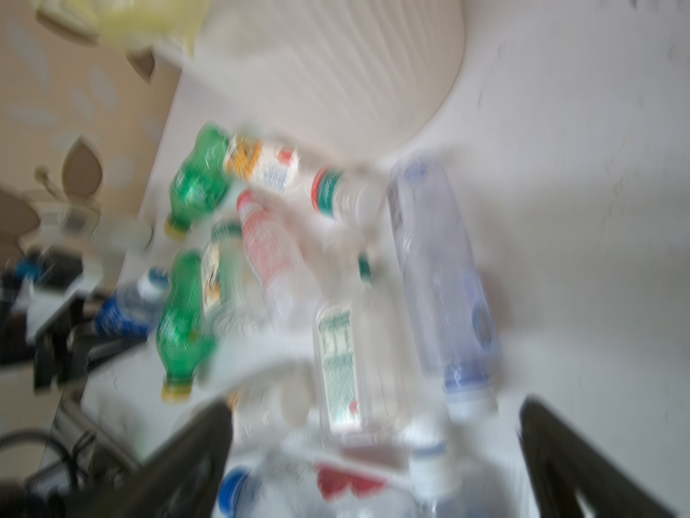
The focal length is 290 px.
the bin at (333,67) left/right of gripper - Left
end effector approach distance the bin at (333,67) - 17.8 centimetres
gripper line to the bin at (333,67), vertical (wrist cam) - Up: 10.4 centimetres
